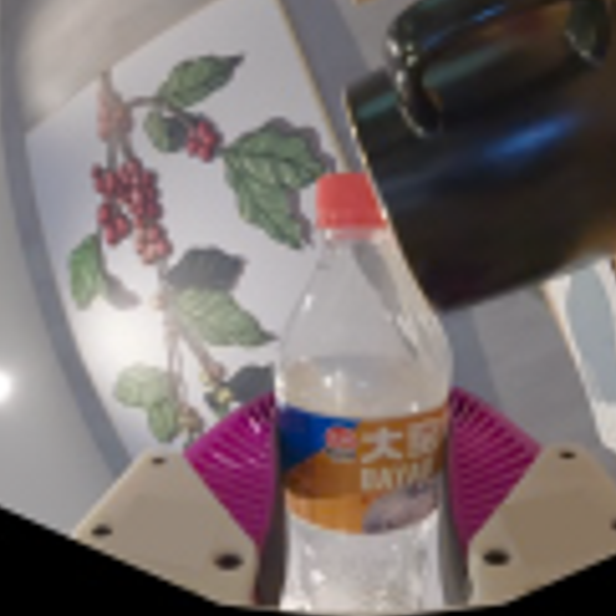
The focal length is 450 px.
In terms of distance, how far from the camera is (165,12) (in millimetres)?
1317

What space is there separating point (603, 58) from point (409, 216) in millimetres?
79

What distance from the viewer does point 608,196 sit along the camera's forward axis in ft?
0.364

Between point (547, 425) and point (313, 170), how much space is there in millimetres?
1071

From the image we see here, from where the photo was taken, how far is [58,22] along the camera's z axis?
1.462 m

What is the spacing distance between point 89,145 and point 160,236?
0.484 m

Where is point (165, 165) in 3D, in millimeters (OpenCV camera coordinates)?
(-474, -441, 1348)

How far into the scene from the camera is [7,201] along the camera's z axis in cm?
164.5

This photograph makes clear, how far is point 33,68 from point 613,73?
7.264 feet

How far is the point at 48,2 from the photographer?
4.825 ft

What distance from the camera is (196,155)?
131.3 cm

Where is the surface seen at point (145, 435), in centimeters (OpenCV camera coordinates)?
(-61.7, 50.2, 156.0)

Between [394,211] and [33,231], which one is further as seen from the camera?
[33,231]

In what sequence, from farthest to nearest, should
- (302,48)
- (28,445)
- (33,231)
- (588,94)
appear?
(33,231)
(28,445)
(302,48)
(588,94)

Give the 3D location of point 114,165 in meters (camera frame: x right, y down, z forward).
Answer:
(-0.694, -0.463, 1.405)

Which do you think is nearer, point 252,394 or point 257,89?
point 257,89

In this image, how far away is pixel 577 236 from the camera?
0.122m

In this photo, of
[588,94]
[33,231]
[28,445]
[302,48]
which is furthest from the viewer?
[33,231]

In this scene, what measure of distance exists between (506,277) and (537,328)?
1.218 metres

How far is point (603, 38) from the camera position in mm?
91

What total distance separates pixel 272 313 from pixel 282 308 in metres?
0.037

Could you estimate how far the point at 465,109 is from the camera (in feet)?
0.370

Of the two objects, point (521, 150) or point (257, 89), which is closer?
point (521, 150)
